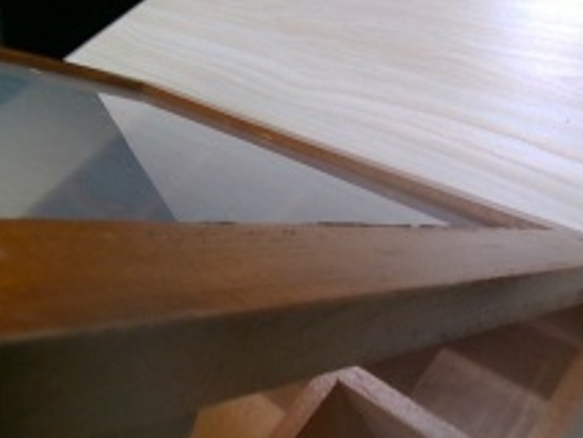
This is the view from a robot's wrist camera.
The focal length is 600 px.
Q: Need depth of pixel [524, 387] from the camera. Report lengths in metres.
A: About 0.205 metres.
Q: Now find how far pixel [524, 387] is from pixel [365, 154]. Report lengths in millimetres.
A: About 156 millimetres.
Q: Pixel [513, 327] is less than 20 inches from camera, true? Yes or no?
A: Yes.
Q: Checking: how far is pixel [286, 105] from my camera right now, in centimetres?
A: About 38.1 centimetres.
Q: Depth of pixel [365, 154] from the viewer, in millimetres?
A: About 321 millimetres.
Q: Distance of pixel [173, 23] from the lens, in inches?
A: About 20.5 inches.
